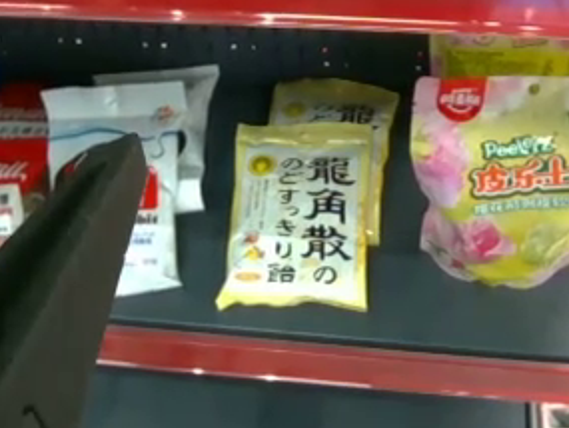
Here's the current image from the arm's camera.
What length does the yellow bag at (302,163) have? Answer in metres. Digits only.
0.175
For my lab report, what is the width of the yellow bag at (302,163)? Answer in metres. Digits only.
0.125
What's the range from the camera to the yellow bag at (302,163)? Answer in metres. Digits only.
0.620
